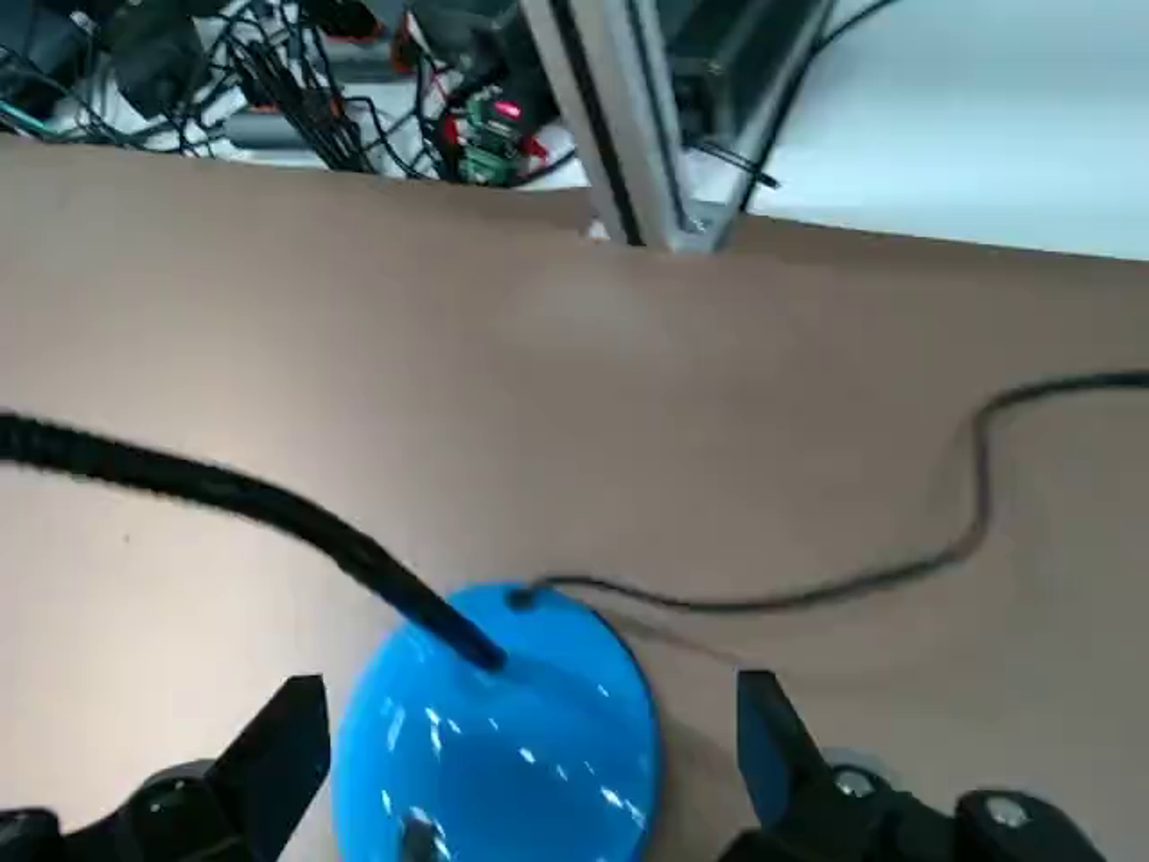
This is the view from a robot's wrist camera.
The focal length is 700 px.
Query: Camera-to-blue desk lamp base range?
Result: 26.1 centimetres
